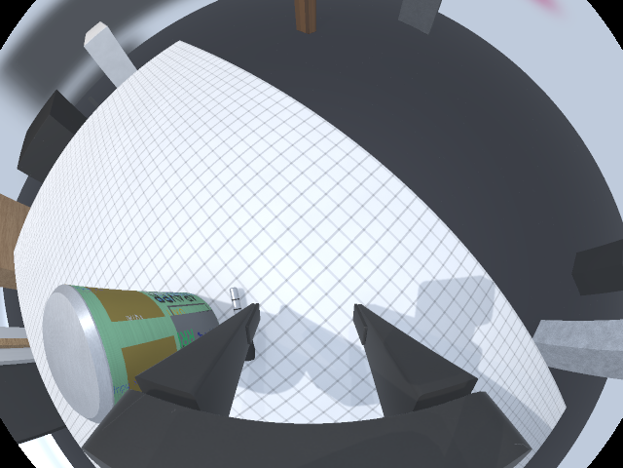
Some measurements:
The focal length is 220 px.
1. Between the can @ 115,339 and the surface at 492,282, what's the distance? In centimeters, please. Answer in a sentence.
Measured in 3D, the distance from the can @ 115,339 to the surface at 492,282 is 27 centimeters.
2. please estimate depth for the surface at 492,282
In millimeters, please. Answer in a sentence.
In this image, the depth of the surface at 492,282 is roughly 164 millimeters.
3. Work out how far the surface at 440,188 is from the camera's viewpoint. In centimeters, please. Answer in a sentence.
From where the picture was taken, the surface at 440,188 is about 120 centimeters away.
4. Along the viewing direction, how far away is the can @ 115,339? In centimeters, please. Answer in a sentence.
Seen from the camera, the can @ 115,339 lies at a depth of 6 centimeters.
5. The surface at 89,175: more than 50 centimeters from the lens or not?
No.
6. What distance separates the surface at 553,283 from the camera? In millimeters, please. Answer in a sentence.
Along the camera's viewing axis, the surface at 553,283 is 1012 millimeters out.
